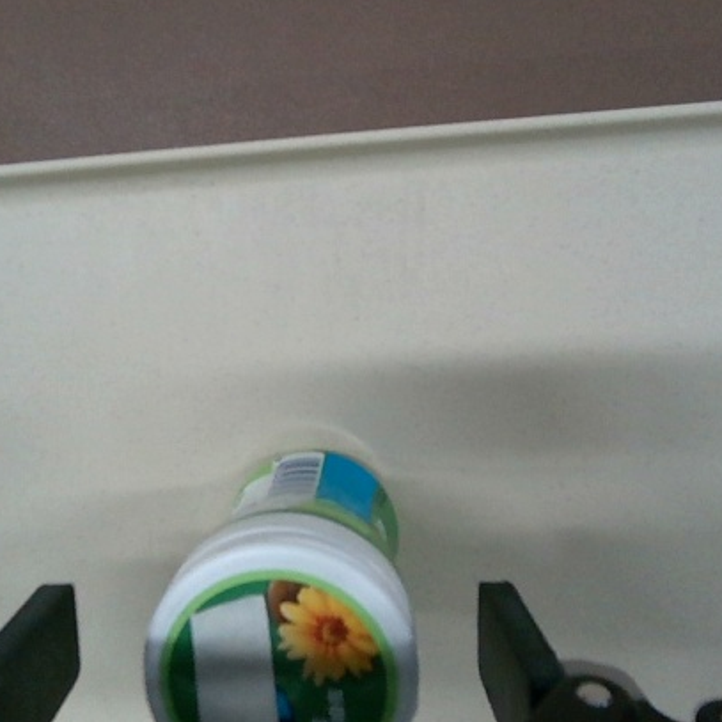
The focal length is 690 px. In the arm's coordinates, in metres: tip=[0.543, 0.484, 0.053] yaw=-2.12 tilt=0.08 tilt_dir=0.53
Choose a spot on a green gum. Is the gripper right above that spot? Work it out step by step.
Green gum: at (282, 648)
Going straight down, the gripper lands at: (281, 588)
Gap right in the image ≈ 0.003 m
Gap up in the image ≈ -0.002 m
Image right, in the arm's axes = (cos(yaw), sin(yaw)) = (cos(-2.12), sin(-2.12)) = (-0.522, -0.853)
Image up, in the arm's axes = (-sin(yaw), cos(yaw)) = (0.853, -0.522)
Move = gap right × image right + gap up × image up = 0.003 × (-0.522, -0.853) + (-0.002) × (0.853, -0.522) = (-0.003, -0.002) m
Target = tip + move = (0.543, 0.484) + (-0.003, -0.002) = (0.540, 0.482) m
Distance to move = √((-0.003)² + (-0.002)²) = 0.004 m
Lined up (within 0.02 m)? 0.004 < 0.02, so yes
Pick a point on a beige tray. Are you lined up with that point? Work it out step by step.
Beige tray: at (279, 281)
Going straight down, the gripper lands at: (281, 588)
Gap right in the image ≈ -0.007 m
Gap up in the image ≈ 0.071 m
Image right, in the arm's axes = (cos(yaw), sin(yaw)) = (cos(-2.12), sin(-2.12)) = (-0.522, -0.853)
Image up, in the arm's axes = (-sin(yaw), cos(yaw)) = (0.853, -0.522)
Move = gap right × image right + gap up × image up = -0.007 × (-0.522, -0.853) + 0.071 × (0.853, -0.522) = (0.064, -0.031) m
Target = tip + move = (0.543, 0.484) + (0.064, -0.031) = (0.607, 0.453) m
Distance to move = √(0.064² + (-0.031)²) = 0.071 m
Lined up (within 0.02 m)? 0.071 ≥ 0.02, so no
